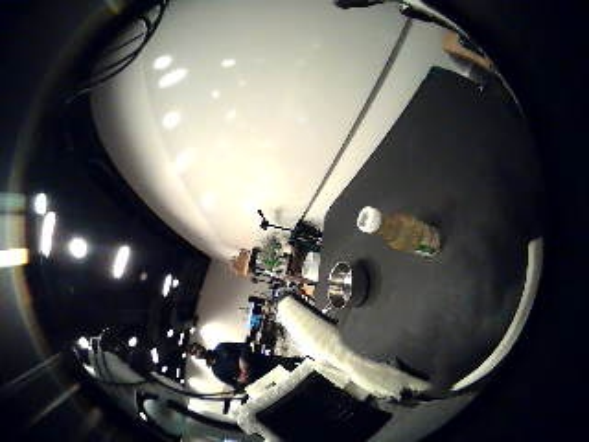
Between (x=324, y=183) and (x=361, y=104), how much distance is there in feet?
1.756

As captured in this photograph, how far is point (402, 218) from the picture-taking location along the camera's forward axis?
0.677 feet

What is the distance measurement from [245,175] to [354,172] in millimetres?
743

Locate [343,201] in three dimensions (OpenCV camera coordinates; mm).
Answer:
(321, -103, 863)

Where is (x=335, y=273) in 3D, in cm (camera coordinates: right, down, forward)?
(18.3, 23.7, 56.1)

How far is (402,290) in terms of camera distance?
11.24 inches

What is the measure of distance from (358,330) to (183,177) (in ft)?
5.584

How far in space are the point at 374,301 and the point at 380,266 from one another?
0.115 m

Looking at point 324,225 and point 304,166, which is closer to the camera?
point 304,166

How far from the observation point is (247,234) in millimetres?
2096

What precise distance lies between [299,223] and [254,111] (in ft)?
3.384

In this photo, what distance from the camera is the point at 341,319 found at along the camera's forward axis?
0.480 metres

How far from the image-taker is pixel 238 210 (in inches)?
58.47

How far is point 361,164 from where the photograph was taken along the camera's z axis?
2.310ft

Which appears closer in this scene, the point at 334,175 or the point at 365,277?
the point at 365,277

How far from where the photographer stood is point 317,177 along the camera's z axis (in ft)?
2.871

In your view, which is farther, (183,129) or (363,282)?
(183,129)

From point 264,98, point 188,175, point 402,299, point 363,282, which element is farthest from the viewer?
point 188,175

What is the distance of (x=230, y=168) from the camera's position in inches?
37.12

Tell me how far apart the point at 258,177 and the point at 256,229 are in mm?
982

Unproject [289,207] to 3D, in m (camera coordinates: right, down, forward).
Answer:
(-0.025, -0.093, 1.235)

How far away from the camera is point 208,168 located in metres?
0.979

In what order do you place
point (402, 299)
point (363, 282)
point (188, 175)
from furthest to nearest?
point (188, 175) → point (363, 282) → point (402, 299)
